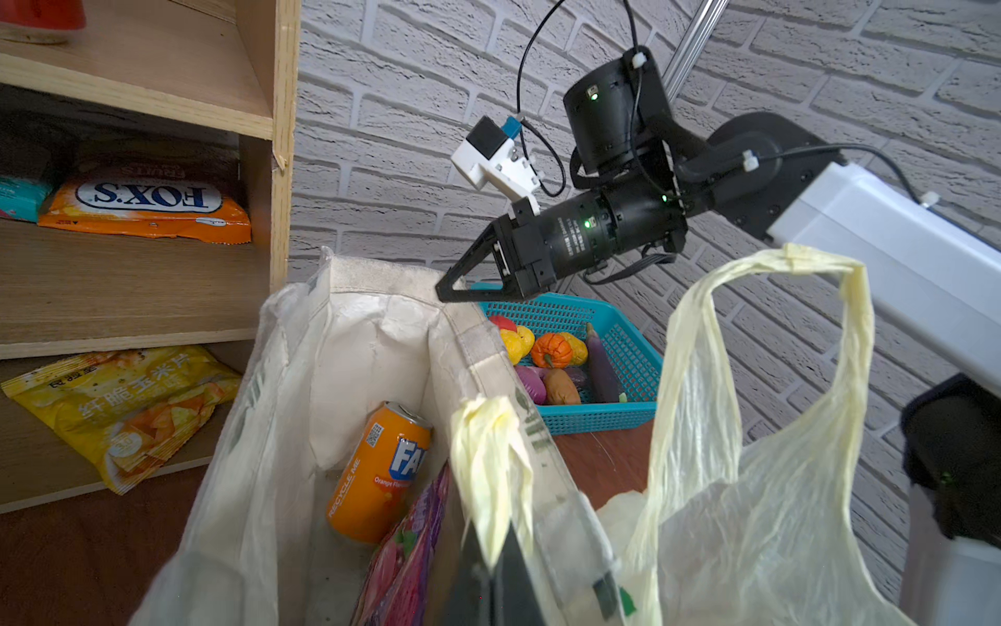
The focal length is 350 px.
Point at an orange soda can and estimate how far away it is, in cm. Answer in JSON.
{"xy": [380, 472], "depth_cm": 28.6}
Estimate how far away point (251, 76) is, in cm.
24.2
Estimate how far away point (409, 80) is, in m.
0.485
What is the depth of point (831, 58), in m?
0.547
